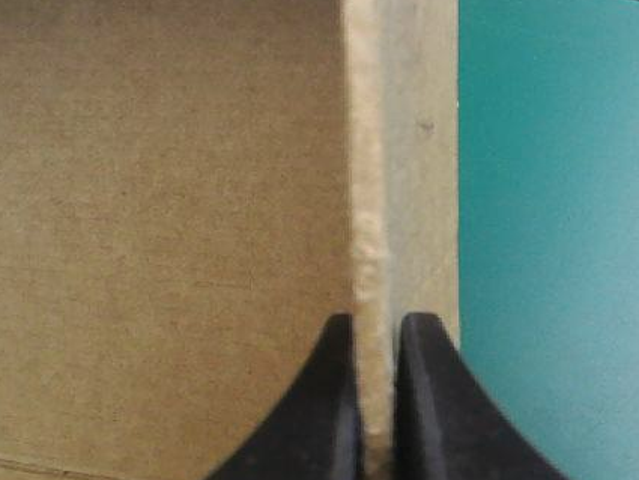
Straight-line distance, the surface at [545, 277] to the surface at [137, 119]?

0.352m.

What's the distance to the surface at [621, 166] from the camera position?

0.495m.

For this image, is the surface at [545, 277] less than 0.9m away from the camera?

Yep.

